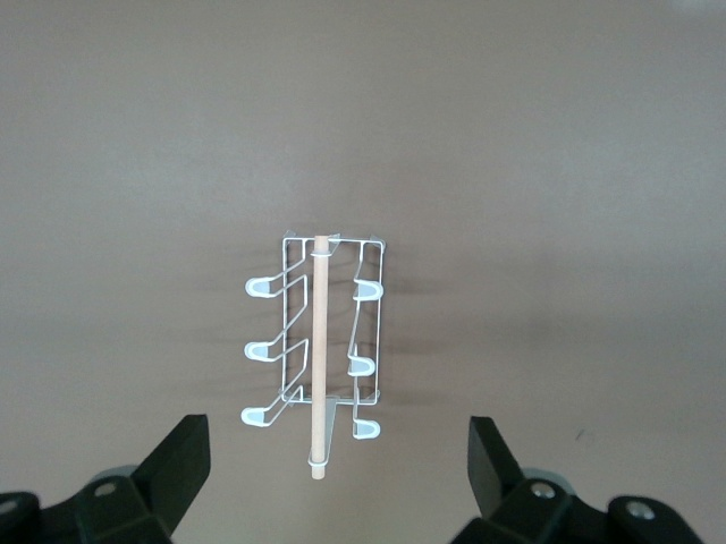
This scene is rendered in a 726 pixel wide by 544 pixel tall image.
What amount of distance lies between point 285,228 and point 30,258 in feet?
1.158

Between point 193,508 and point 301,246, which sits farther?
point 193,508

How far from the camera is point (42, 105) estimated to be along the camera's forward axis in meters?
0.566

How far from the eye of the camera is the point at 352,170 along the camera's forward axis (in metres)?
0.577

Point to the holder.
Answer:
(330, 341)

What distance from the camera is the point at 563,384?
0.619 m

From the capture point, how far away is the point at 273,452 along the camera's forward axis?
0.637 meters

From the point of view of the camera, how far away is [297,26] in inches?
21.69

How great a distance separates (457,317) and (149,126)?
1.583 ft

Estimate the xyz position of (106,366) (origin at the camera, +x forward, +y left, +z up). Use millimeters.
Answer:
(617, 369, -127)

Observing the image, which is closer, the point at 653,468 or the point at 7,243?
the point at 7,243

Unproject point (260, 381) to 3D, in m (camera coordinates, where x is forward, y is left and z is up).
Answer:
(0.621, 0.150, -0.148)

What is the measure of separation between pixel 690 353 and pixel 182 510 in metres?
0.703

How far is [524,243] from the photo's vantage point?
1.937ft

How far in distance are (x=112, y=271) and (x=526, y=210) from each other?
566mm

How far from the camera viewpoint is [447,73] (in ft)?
1.832

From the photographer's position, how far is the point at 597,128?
22.37 inches

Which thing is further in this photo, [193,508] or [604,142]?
[193,508]
